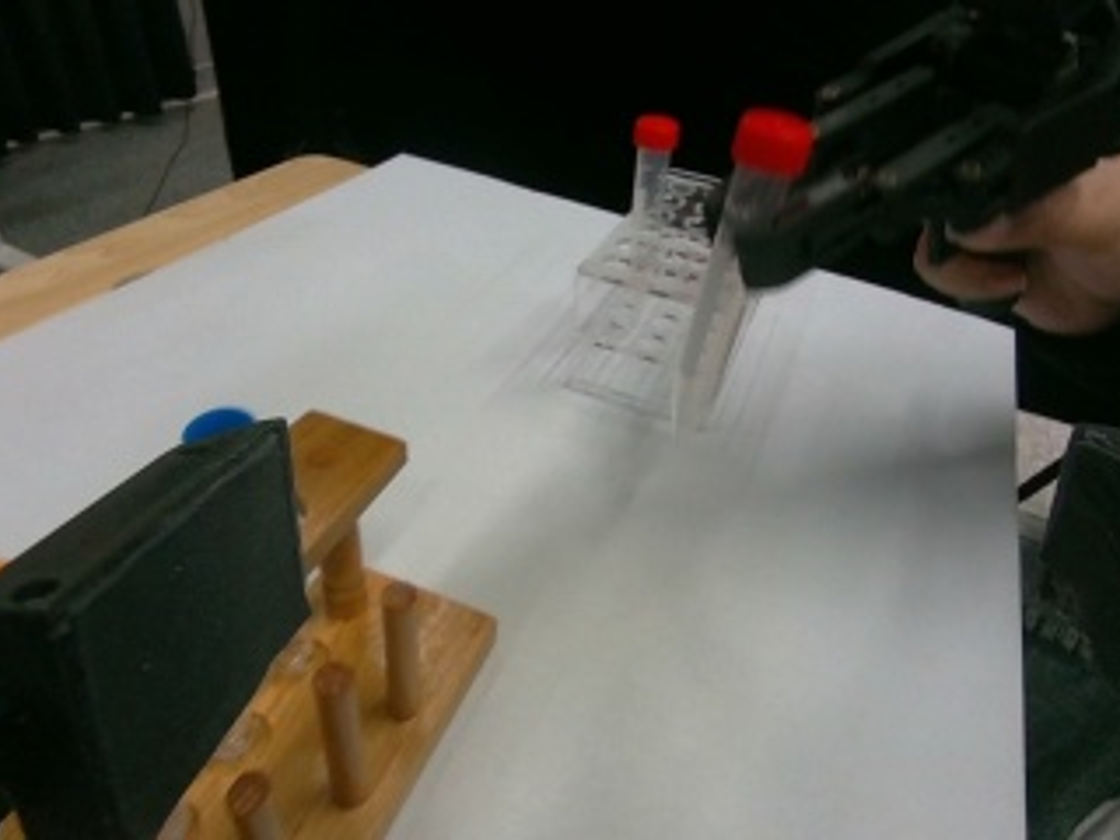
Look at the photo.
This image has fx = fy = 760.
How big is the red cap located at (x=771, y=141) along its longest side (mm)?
close to 21 mm

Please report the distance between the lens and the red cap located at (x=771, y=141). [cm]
Looks like 20.9 cm.

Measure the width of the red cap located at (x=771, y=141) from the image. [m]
Roughly 0.015 m.

